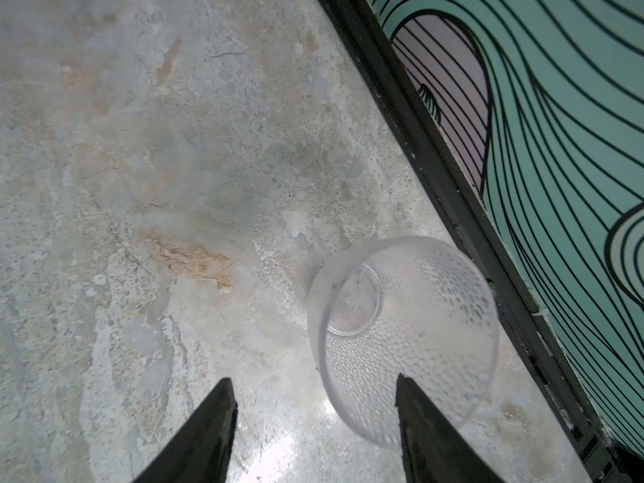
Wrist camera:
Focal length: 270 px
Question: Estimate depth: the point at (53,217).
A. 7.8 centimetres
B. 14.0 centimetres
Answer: B.

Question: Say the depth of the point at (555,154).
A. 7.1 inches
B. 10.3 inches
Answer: A.

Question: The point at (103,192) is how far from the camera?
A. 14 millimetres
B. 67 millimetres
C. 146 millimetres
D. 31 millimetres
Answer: C.

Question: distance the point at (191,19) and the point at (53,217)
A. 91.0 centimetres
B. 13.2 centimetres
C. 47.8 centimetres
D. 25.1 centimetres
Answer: B.

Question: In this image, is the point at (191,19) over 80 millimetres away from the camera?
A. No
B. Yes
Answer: B.

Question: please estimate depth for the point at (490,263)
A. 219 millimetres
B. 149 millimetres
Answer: A.

